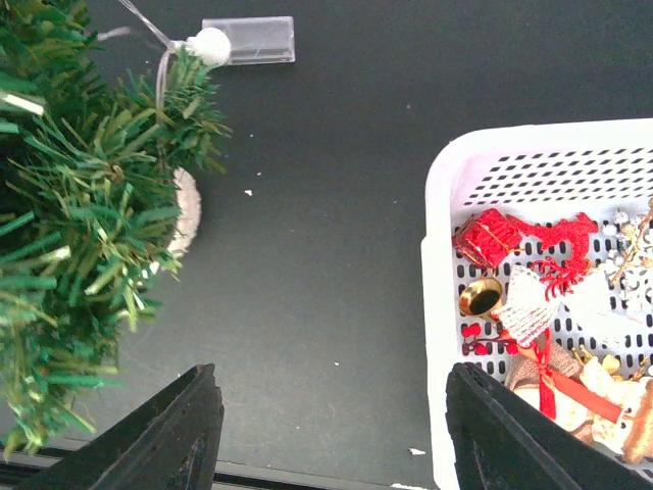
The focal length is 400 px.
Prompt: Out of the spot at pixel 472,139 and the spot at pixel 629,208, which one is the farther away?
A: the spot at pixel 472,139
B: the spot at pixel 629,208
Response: B: the spot at pixel 629,208

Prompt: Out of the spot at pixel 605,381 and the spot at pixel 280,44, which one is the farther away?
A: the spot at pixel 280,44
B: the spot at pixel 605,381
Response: A: the spot at pixel 280,44

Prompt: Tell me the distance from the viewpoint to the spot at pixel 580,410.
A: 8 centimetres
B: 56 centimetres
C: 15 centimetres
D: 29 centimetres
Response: D: 29 centimetres

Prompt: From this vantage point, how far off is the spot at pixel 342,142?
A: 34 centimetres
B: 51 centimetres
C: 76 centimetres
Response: A: 34 centimetres

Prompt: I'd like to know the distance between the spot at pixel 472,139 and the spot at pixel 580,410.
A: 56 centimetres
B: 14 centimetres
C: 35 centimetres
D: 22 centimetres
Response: D: 22 centimetres

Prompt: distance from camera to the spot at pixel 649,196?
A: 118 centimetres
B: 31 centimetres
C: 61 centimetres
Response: B: 31 centimetres

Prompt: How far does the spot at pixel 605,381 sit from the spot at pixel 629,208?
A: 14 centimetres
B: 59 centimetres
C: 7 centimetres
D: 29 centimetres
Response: A: 14 centimetres

